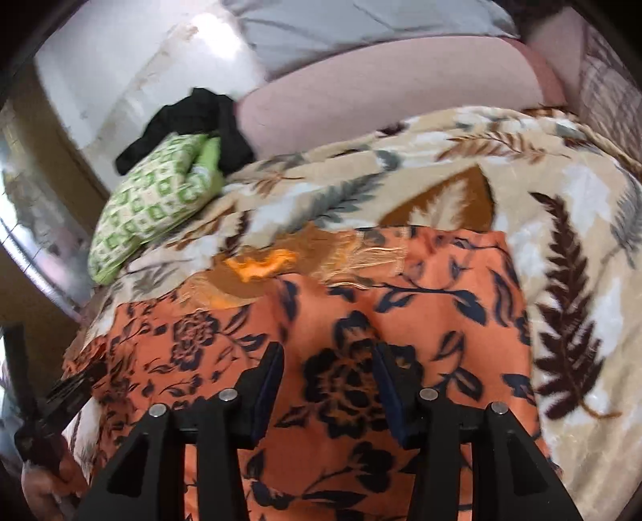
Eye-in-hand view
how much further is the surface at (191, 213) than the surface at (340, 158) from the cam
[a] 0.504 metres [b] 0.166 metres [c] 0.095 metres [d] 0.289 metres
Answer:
[c]
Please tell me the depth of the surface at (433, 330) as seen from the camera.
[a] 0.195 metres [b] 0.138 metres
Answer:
[b]
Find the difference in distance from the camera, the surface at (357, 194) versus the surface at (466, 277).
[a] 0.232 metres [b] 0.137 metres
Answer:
[b]
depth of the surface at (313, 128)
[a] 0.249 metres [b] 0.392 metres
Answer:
[b]
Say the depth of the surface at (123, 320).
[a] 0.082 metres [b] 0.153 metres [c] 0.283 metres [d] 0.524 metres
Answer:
[c]
